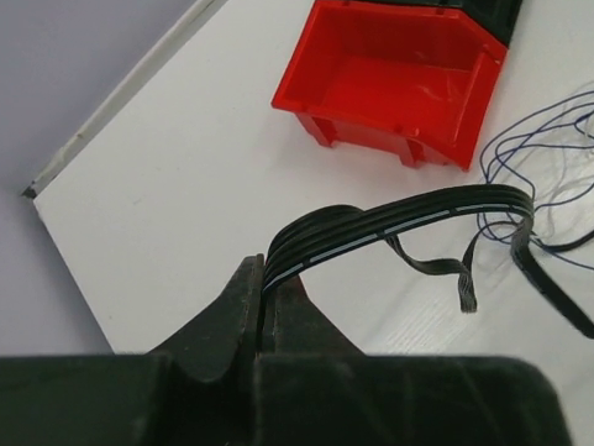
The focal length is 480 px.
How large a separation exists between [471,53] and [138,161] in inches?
15.43

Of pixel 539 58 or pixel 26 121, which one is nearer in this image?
pixel 539 58

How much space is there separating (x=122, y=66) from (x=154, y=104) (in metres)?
0.08

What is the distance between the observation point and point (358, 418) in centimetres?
3.1

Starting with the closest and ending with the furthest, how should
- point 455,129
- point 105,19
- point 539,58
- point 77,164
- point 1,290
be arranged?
point 455,129, point 539,58, point 1,290, point 105,19, point 77,164

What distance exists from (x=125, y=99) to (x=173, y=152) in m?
0.13

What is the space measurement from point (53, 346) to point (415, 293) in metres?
0.36

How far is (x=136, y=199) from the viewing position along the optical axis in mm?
573

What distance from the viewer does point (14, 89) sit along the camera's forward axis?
1.819 ft

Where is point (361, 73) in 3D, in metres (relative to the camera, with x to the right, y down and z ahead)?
(0.067, -0.158, 0.507)

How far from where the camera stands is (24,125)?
0.59 metres

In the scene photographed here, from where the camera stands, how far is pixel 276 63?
555 mm

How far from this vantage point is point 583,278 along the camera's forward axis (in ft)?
1.26

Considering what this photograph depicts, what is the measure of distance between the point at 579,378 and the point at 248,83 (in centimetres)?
43.5

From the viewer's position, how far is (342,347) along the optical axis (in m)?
0.08

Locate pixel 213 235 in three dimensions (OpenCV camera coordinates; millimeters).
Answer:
(-91, 13, 520)

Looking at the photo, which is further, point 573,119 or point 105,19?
point 105,19

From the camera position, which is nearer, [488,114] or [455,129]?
[455,129]

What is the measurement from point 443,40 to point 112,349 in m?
0.46

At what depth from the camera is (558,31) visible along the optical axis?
44.8cm

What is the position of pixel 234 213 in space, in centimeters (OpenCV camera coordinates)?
(-6.8, -1.1, 51.9)

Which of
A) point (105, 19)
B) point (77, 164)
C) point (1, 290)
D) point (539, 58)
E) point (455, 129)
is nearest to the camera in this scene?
point (455, 129)

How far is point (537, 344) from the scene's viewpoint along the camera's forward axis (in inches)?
15.14
